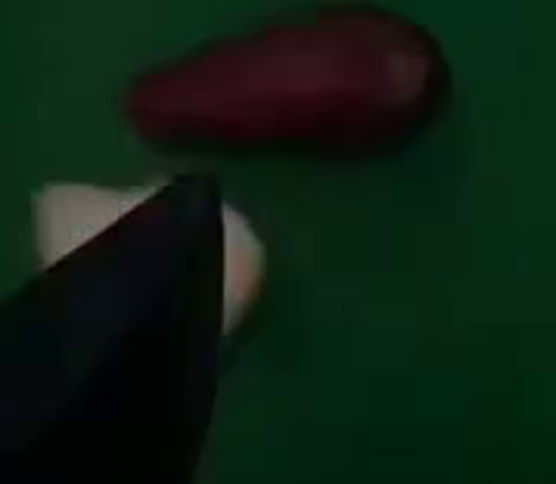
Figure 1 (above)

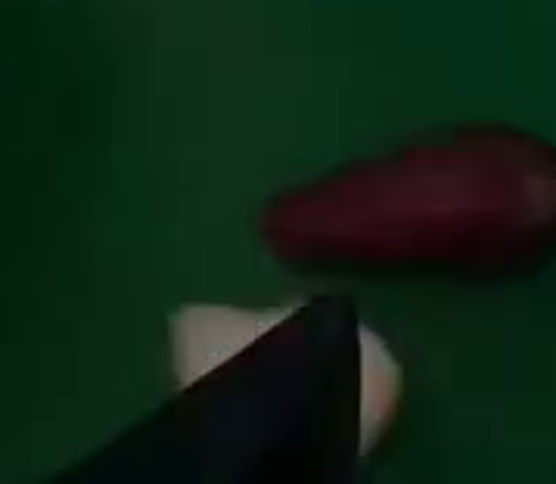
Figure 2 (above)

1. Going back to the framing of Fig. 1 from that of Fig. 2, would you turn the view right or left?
right
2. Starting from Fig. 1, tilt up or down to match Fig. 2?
up
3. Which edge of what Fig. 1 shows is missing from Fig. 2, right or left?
right
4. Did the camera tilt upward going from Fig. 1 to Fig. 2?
yes
